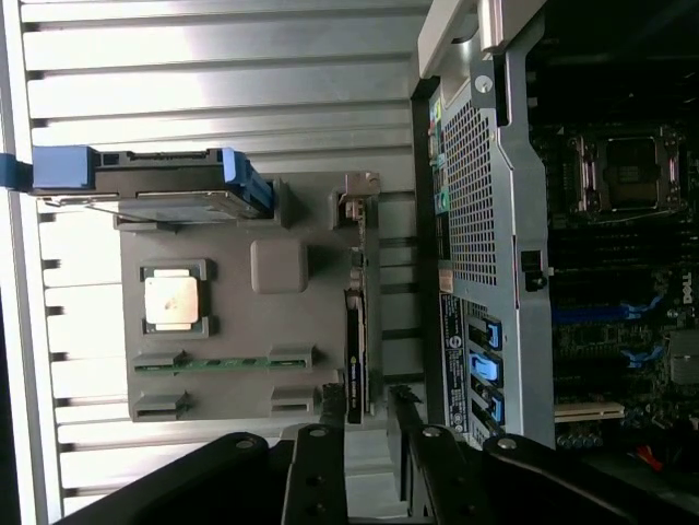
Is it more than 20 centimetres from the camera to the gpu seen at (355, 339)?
yes
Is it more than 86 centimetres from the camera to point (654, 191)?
no
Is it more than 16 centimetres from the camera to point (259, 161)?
yes
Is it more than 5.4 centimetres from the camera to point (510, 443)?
yes
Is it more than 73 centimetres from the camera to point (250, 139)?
no
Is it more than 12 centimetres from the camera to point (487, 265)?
yes
